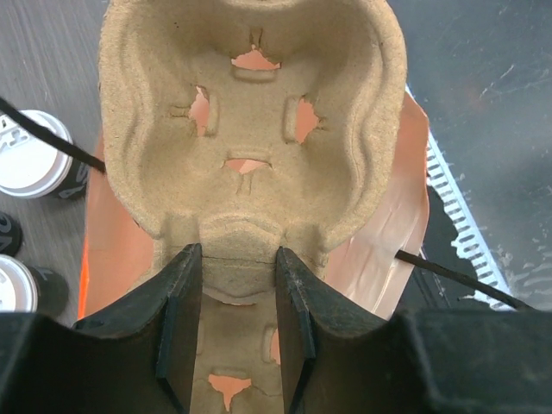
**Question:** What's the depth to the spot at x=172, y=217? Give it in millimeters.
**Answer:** 143 millimeters

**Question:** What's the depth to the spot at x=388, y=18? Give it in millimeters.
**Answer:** 117 millimeters

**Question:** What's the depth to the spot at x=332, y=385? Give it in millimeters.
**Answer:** 61 millimeters

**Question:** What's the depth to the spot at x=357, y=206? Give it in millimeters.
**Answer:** 137 millimeters

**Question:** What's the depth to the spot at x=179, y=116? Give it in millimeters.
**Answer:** 149 millimeters

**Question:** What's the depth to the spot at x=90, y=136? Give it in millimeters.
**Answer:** 449 millimeters

